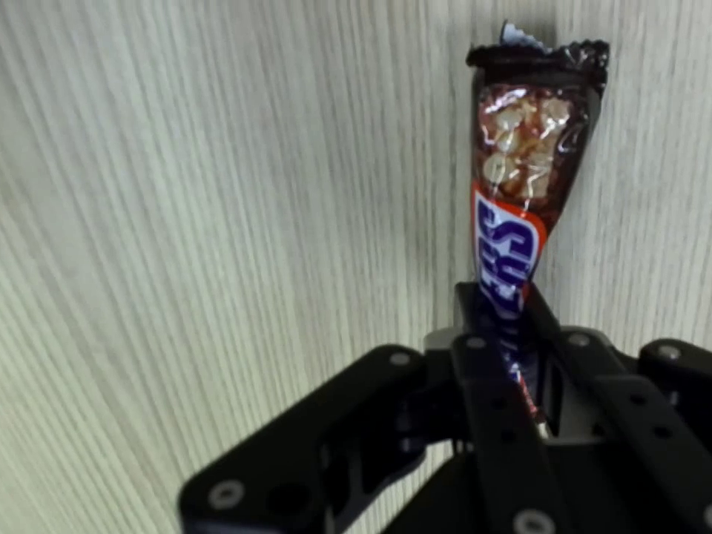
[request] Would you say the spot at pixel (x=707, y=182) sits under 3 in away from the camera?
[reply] no
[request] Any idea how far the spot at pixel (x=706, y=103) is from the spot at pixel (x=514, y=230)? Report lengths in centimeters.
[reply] Roughly 7.6 cm in a straight line.
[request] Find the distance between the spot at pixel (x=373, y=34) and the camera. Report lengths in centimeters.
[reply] About 15.2 cm.
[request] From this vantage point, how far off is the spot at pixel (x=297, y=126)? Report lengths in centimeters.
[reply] About 16.7 cm from the camera.
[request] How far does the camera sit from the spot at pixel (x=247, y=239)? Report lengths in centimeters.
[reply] The depth is 18.8 cm.
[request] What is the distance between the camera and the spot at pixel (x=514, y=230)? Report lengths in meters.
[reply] The depth is 0.137 m.
